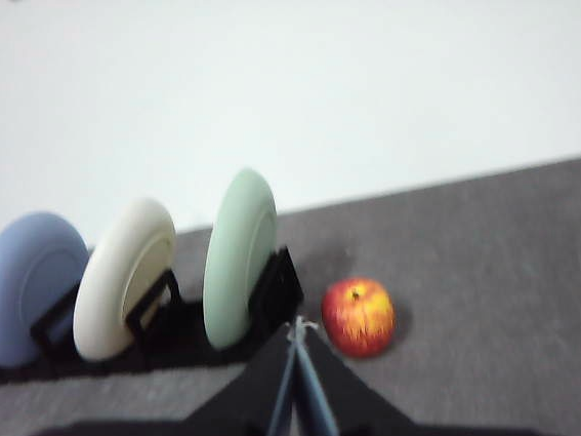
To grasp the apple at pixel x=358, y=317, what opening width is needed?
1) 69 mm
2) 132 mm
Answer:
1
